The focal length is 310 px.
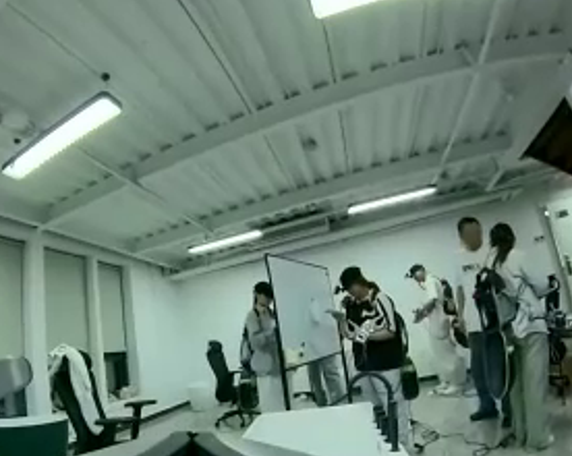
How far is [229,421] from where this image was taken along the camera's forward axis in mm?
3510

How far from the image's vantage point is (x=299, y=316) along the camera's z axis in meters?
2.46

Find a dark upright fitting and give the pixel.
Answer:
(386, 409)

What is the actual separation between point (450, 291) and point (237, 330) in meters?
3.11

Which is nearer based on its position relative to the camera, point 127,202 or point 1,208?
point 1,208

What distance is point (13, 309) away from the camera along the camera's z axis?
2.48 meters

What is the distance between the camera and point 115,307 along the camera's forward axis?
4.15 m

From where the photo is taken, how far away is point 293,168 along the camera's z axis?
3.65 meters

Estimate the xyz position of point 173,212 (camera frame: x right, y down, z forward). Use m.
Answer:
(-1.423, -0.228, 3.840)

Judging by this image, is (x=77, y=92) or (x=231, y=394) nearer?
(x=77, y=92)

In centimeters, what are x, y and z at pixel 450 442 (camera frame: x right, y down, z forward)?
(140.1, 159.2, 210.2)

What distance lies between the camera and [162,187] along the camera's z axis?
3.31 metres

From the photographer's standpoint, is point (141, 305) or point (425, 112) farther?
point (141, 305)

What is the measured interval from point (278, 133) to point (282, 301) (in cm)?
157.7

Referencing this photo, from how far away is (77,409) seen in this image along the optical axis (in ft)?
4.49

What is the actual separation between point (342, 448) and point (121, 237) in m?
4.20

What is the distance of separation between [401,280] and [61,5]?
201.81 inches

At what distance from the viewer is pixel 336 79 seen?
8.112 ft
